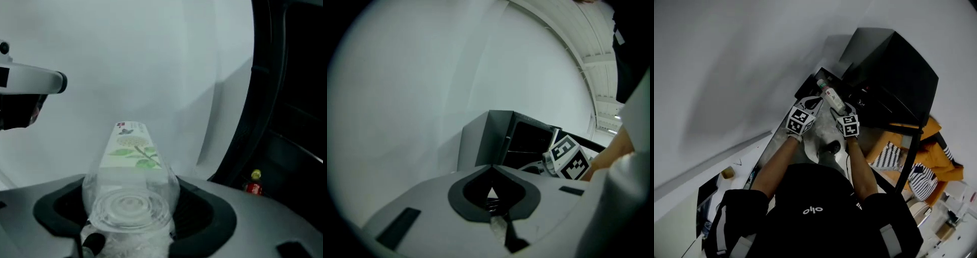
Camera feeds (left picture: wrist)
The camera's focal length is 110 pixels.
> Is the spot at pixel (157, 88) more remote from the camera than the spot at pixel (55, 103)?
Yes.
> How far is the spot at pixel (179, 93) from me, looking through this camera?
~53.2 cm.
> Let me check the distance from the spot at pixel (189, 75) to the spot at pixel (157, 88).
~16.6 cm.
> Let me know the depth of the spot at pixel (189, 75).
~48.2 cm.
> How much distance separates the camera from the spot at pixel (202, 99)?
~48.8 cm.
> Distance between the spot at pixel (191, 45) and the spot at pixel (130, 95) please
~33.2 cm.
